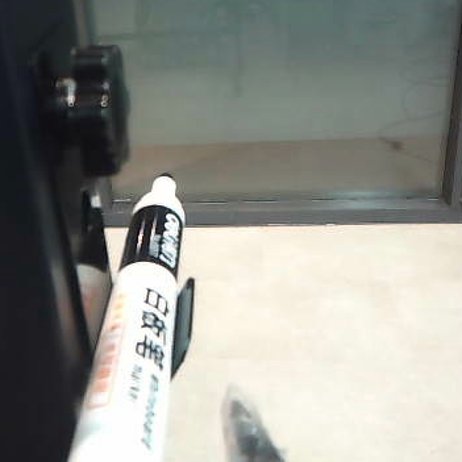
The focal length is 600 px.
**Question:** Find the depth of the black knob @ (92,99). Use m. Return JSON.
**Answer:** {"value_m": 0.092}

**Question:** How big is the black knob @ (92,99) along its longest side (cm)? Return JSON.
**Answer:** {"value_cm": 2.1}

